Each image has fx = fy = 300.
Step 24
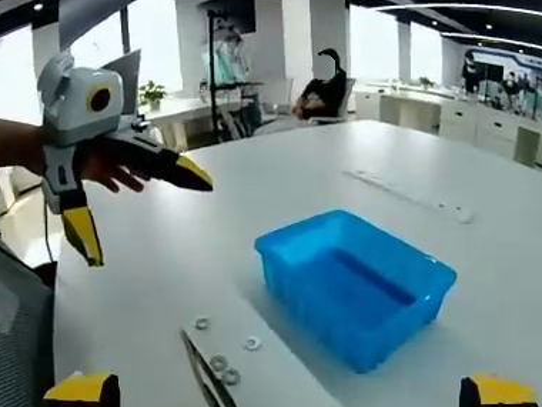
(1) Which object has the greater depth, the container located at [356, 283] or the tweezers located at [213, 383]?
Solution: the container
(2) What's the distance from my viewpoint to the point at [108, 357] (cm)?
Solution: about 22.8cm
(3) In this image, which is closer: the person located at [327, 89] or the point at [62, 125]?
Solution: the point at [62, 125]
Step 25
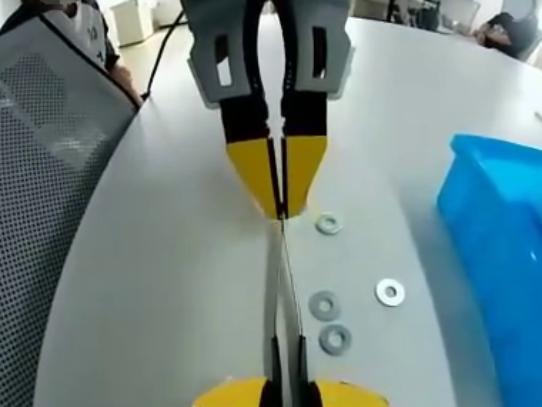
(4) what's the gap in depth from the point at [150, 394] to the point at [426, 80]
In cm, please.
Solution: about 24.8cm
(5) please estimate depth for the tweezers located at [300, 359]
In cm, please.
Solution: about 12.0cm
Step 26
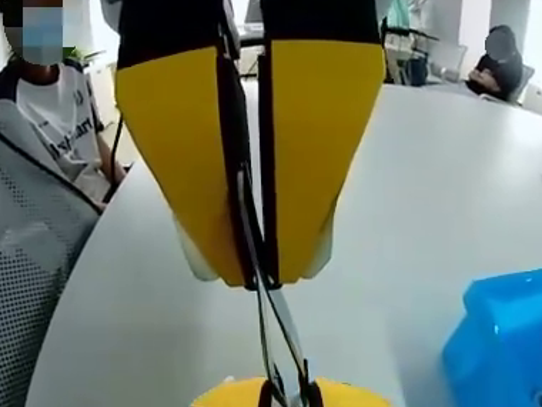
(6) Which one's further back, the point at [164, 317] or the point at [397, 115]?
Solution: the point at [397, 115]
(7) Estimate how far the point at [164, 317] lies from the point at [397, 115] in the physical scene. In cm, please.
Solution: about 47.3cm
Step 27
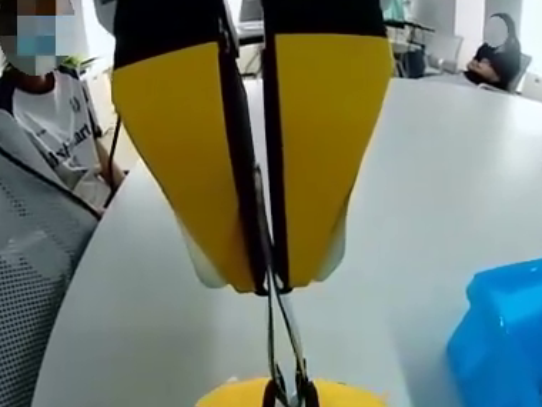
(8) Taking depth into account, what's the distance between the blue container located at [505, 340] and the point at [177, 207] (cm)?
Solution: about 12.0cm
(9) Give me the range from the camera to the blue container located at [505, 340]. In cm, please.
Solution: about 8.0cm
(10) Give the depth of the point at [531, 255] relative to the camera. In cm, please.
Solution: about 17.3cm
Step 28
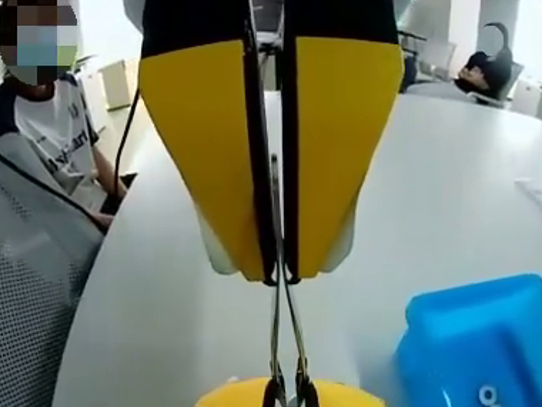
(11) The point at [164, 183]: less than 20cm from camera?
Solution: no
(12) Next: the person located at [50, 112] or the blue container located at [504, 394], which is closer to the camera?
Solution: the blue container
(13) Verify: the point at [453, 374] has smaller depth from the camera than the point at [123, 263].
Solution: yes
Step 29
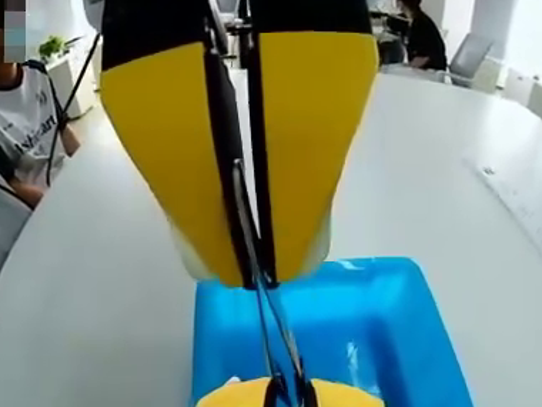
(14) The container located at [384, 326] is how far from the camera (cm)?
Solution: about 17.0cm
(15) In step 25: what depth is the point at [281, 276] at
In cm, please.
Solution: about 15.3cm
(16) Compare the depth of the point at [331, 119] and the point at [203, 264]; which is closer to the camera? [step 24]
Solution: the point at [203, 264]
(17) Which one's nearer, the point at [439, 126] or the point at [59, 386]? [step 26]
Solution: the point at [59, 386]
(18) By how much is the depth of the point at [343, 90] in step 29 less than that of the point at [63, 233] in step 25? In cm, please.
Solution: 14.7cm
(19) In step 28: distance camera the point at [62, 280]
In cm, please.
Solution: about 22.5cm
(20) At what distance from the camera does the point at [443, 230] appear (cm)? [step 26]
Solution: about 22.1cm
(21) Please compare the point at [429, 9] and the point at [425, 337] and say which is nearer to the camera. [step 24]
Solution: the point at [425, 337]
